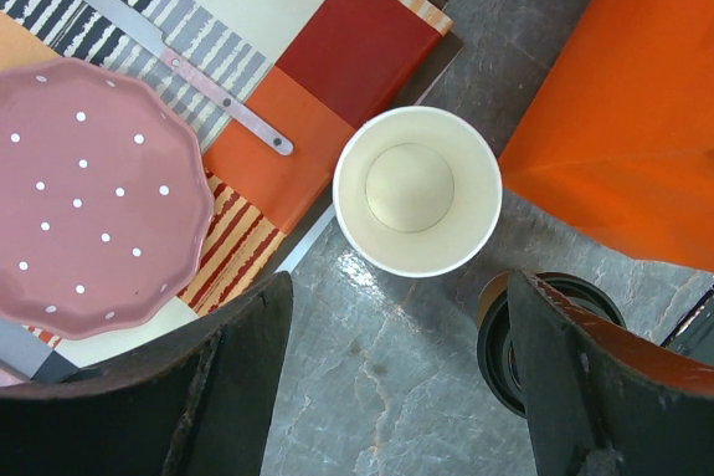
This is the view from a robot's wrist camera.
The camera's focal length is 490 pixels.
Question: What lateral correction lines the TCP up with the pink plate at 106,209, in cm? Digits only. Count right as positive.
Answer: -21.7

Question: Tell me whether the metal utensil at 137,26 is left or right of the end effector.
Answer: left

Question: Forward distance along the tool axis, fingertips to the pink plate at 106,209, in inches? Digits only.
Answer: 5.9

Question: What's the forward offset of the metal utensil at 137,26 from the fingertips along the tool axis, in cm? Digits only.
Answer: 25.1

